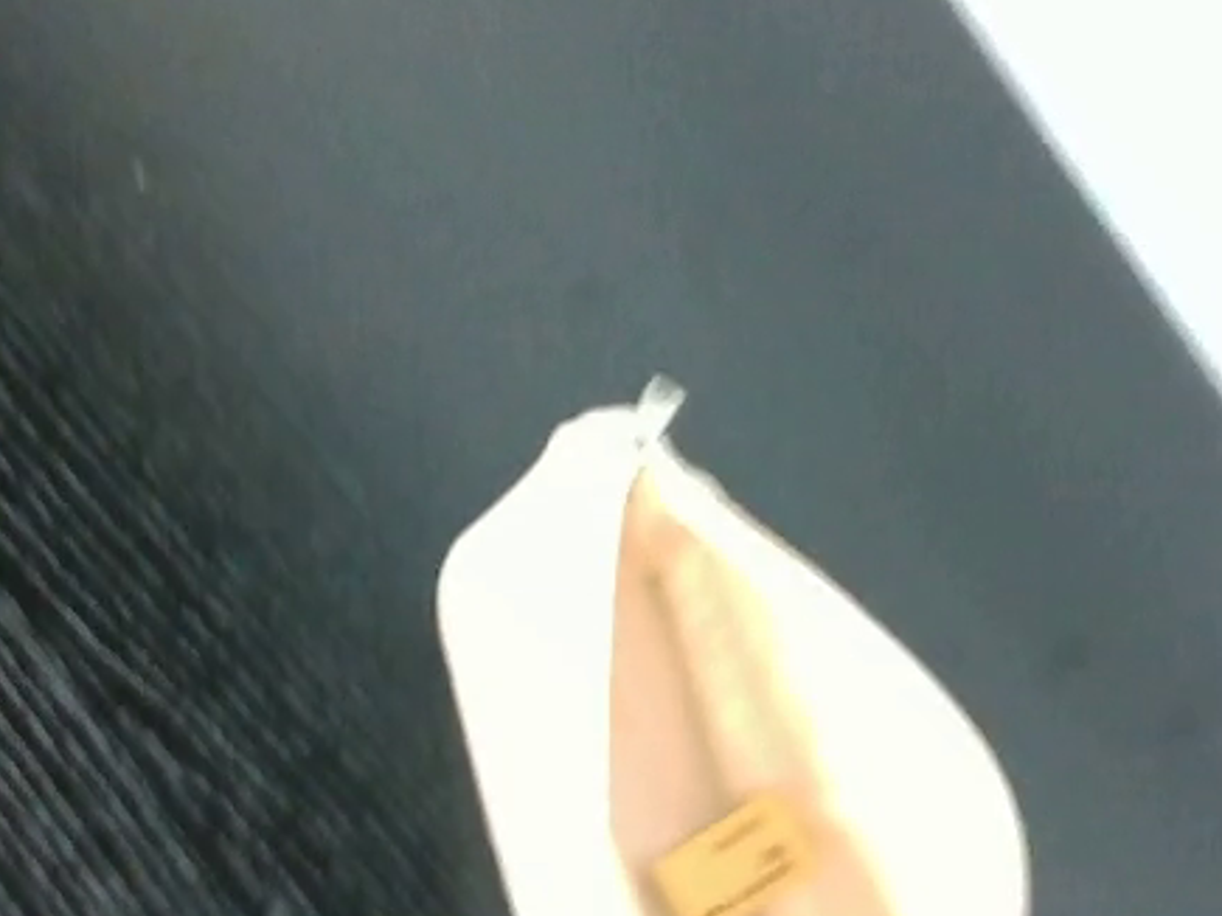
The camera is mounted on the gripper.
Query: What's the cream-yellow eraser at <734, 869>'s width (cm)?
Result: Roughly 2.3 cm
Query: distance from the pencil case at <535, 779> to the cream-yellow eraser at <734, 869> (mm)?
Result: Roughly 72 mm
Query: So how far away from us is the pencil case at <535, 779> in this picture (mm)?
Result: Roughly 348 mm
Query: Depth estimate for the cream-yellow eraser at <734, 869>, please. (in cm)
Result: Roughly 40.1 cm
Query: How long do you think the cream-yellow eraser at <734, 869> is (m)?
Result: Roughly 0.039 m
